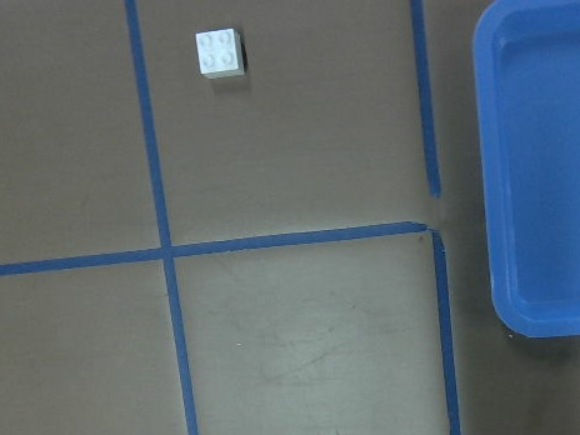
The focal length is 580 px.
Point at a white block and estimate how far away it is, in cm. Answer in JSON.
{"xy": [220, 54], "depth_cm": 48.4}
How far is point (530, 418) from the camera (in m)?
0.508
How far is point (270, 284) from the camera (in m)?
0.518
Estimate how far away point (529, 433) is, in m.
0.510
